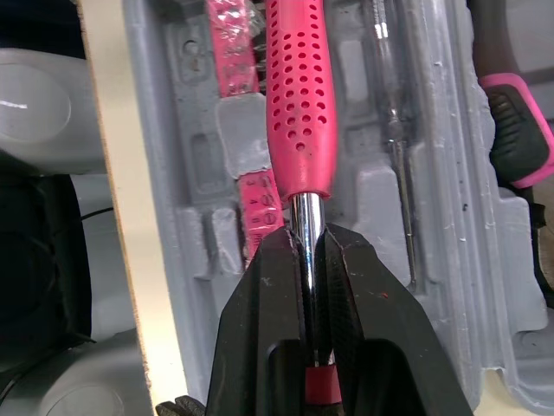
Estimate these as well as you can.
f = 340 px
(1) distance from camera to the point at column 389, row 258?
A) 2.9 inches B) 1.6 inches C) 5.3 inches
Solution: C
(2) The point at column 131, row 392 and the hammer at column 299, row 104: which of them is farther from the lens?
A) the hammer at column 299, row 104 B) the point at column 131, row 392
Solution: B
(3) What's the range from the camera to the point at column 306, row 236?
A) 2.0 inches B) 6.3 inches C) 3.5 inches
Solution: C
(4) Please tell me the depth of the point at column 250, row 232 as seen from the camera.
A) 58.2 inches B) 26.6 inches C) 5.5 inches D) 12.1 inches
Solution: C
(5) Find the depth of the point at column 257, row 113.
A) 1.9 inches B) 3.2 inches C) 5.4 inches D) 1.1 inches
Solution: C
